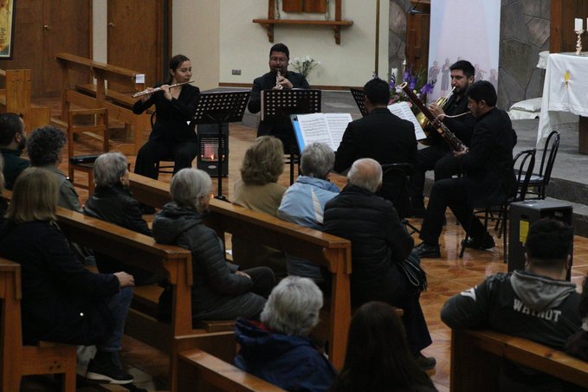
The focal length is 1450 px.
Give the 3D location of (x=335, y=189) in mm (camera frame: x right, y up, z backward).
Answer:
(196, 29, -6822)

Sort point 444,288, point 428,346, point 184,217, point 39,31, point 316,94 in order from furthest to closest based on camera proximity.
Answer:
point 39,31, point 316,94, point 444,288, point 428,346, point 184,217

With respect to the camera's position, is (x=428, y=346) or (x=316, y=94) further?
(x=316, y=94)

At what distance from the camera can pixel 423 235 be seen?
9.54 meters

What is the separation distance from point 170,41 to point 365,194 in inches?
616

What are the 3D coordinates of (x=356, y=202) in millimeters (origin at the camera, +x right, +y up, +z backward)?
(267, -30, -6212)

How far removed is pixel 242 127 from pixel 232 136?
1.11 metres

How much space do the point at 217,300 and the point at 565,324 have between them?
1848 mm

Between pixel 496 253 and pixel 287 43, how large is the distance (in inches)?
463

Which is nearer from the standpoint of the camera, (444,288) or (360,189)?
(360,189)

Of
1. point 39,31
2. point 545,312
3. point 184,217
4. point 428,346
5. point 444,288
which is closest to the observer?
point 545,312

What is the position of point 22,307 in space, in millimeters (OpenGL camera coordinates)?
(-1070, -440, -5705)

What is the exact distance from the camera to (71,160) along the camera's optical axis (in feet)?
36.6

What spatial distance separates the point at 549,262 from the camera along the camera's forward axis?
182 inches

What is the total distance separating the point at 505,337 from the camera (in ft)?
15.5

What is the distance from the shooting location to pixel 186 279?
5754 mm

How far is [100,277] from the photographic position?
18.8 ft

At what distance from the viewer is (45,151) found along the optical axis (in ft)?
23.5

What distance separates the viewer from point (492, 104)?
30.0 ft

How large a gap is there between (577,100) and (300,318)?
7889 mm

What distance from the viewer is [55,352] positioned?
5748mm

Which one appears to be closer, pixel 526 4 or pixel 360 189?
pixel 360 189

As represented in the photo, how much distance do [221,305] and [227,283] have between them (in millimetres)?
179
